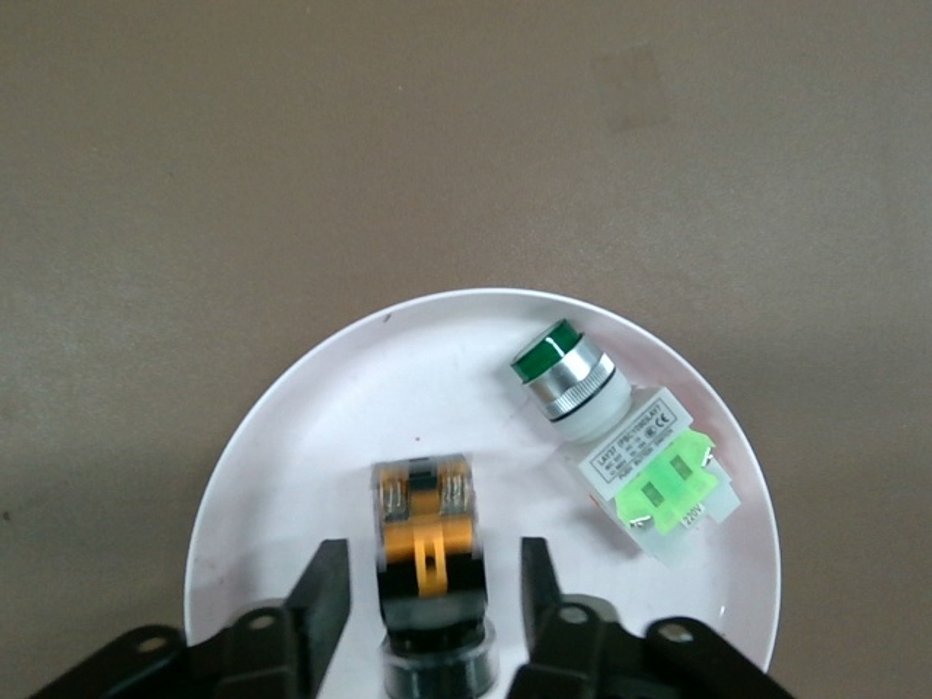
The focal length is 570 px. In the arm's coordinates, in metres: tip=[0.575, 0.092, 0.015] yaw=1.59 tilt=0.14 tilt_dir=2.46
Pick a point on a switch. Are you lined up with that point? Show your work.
Switch: at (424, 536)
Where the gripper would land: (435, 569)
Gap right in the image ≈ -0.004 m
Gap up in the image ≈ 0.014 m
Image right, in the arm's axes = (cos(yaw), sin(yaw)) = (cos(1.59), sin(1.59)) = (-0.019, 1.000)
Image up, in the arm's axes = (-sin(yaw), cos(yaw)) = (-1.000, -0.019)
Move = gap right × image right + gap up × image up = -0.004 × (-0.019, 1.000) + 0.014 × (-1.000, -0.019) = (-0.014, -0.004) m
Target = tip + move = (0.575, 0.092) + (-0.014, -0.004) = (0.561, 0.088) m
Distance to move = √((-0.014)² + (-0.004)²) = 0.015 m
Lined up (within 0.02 m)? 0.015 < 0.02, so yes
